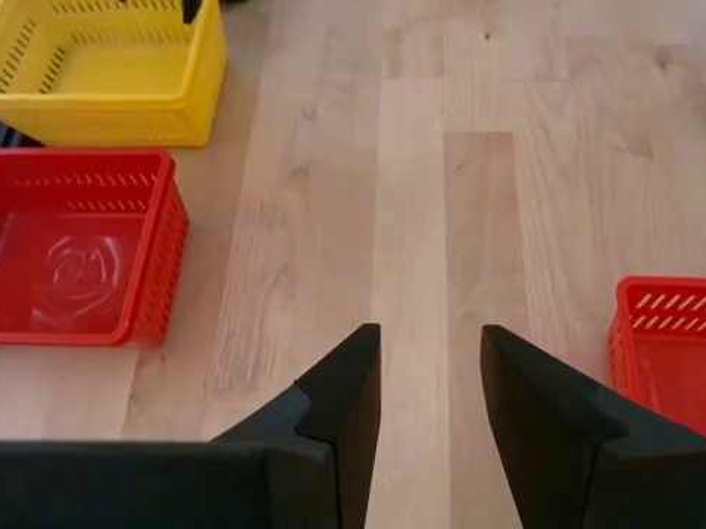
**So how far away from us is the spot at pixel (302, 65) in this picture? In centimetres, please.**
38 centimetres

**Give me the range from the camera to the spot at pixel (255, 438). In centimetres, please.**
6 centimetres

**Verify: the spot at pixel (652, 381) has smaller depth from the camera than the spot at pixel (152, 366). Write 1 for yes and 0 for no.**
1

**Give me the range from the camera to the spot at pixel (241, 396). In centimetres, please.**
28 centimetres

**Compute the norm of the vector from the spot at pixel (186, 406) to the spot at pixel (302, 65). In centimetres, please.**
26 centimetres

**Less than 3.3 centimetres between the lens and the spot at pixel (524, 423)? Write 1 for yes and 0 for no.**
0

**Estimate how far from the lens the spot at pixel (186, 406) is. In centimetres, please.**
28 centimetres

